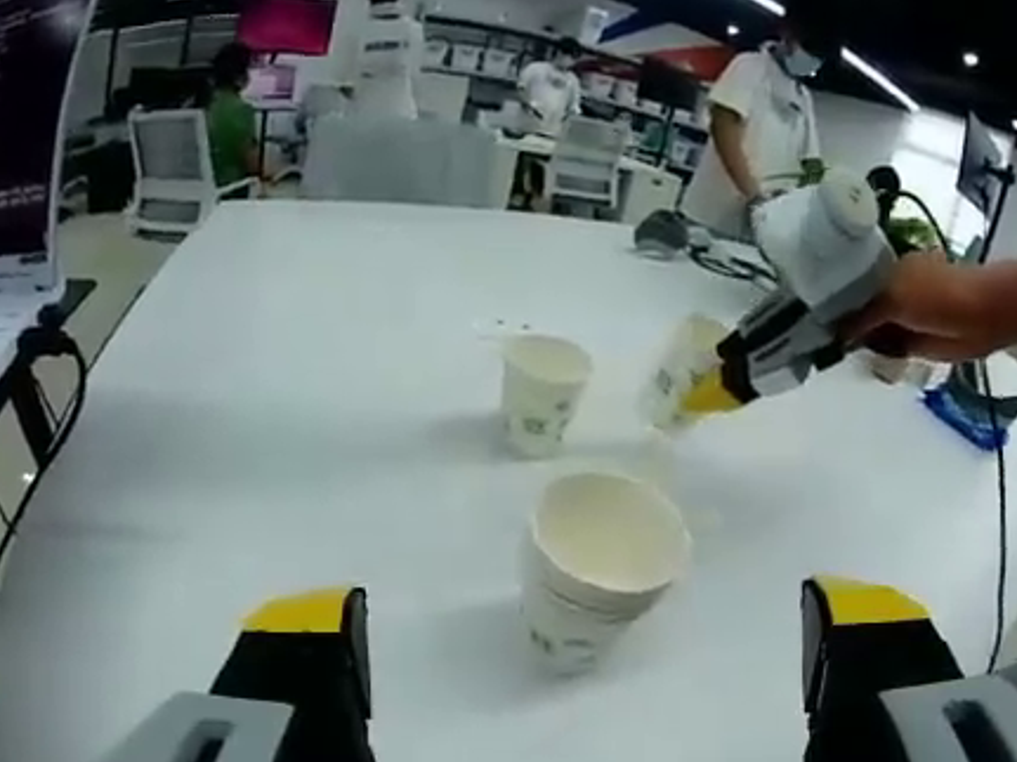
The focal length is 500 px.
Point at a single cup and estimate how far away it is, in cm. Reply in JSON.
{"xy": [543, 390], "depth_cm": 38.2}
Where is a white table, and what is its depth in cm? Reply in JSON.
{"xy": [239, 430], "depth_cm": 34.9}
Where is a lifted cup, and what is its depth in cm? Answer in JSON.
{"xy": [685, 371], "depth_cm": 37.3}
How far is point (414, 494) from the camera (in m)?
0.352
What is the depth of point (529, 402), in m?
0.388
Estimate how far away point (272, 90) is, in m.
2.022
